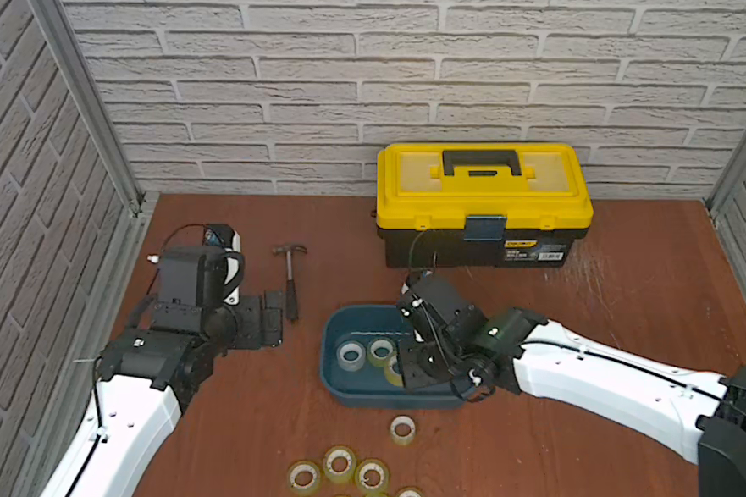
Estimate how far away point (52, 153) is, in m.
0.985
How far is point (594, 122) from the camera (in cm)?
113.0
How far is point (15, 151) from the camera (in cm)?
88.5
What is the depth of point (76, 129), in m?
1.064
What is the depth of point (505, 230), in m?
1.013
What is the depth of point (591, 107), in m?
1.115
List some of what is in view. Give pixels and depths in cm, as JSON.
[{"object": "yellow tape roll two", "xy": [302, 477], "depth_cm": 87.5}, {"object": "yellow black toolbox", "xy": [438, 204], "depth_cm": 100.5}, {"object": "grey claw hammer", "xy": [286, 250], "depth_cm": 112.9}, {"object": "yellow tape roll three", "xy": [340, 462], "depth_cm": 88.9}]
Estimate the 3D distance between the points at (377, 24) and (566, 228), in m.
0.456
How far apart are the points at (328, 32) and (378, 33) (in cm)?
8.1
